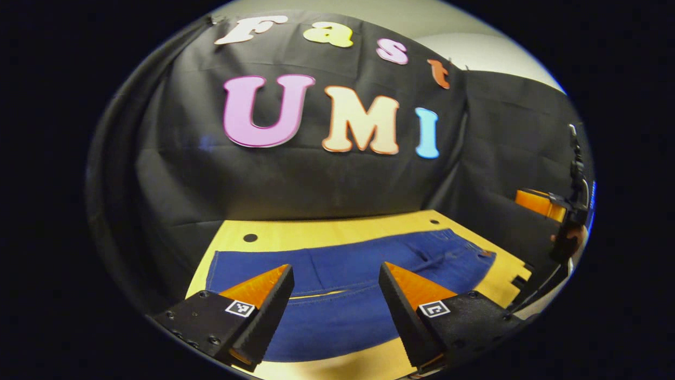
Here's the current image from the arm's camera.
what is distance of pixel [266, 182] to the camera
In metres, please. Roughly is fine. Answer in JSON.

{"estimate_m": 0.54}

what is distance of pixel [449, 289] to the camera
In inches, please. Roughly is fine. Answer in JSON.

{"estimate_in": 12}

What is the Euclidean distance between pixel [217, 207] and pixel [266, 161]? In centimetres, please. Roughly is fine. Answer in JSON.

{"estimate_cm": 26}

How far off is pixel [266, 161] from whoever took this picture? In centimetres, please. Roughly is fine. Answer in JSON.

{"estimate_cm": 51}

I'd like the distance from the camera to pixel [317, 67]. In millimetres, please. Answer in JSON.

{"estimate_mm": 459}

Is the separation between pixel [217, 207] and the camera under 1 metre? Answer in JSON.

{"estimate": true}

